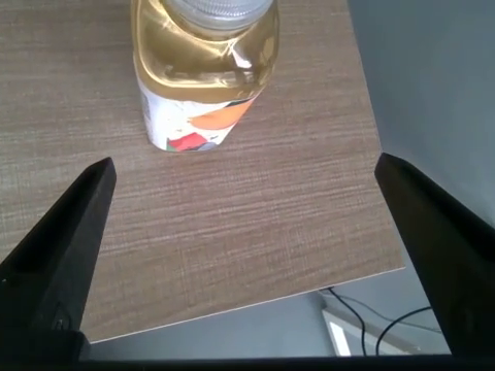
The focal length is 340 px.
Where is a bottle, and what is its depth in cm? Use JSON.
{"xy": [205, 40], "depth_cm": 11.7}
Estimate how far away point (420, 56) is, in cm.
127.1
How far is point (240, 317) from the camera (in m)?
0.985
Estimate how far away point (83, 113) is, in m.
0.252
